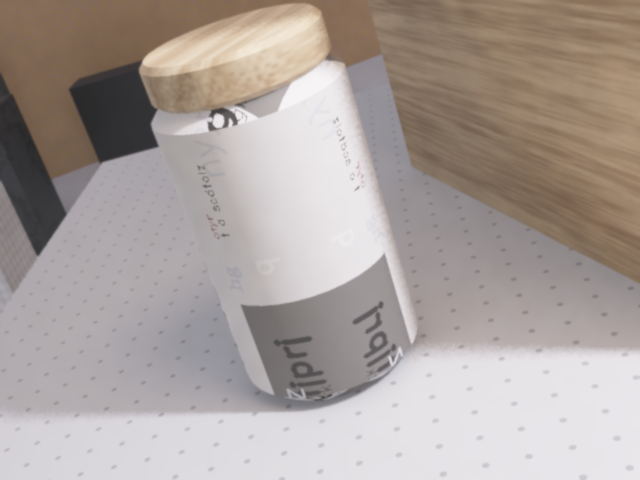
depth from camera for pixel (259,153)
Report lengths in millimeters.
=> roughly 269 millimetres
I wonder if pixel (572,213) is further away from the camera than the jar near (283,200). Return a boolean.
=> true
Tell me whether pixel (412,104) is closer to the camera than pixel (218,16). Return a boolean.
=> true
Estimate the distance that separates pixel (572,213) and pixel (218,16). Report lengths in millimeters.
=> roughly 3626 millimetres
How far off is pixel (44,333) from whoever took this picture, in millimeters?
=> roughly 428 millimetres
